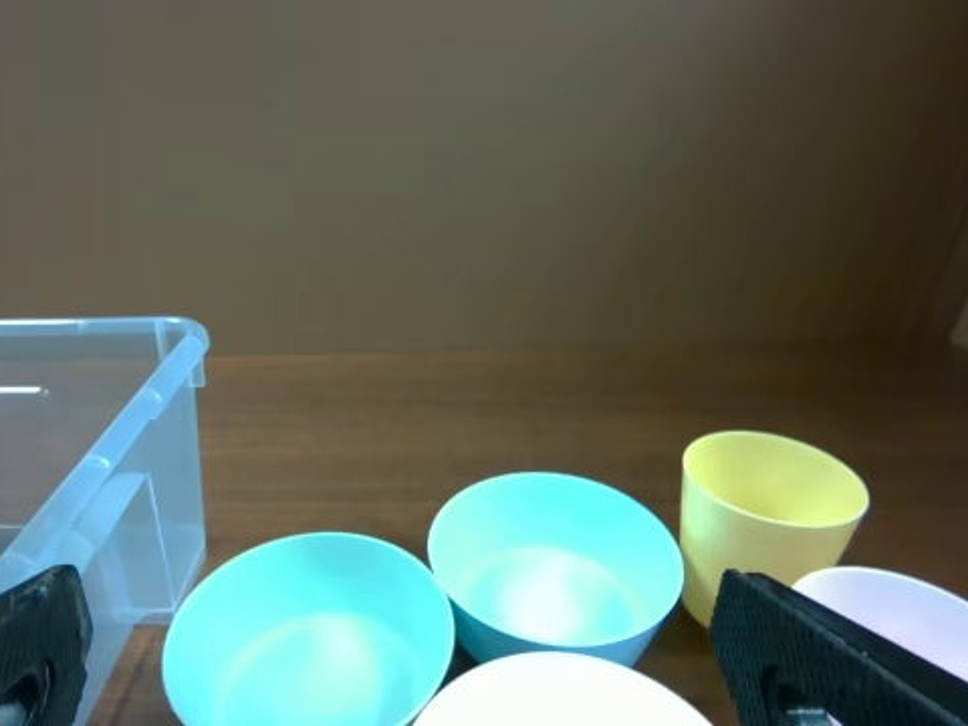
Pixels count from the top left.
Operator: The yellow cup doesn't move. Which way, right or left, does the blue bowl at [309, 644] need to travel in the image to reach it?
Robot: right
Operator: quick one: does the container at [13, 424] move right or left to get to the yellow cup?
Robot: right
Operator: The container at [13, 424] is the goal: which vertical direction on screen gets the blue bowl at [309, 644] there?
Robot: up
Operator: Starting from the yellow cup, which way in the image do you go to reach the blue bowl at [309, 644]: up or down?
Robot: down
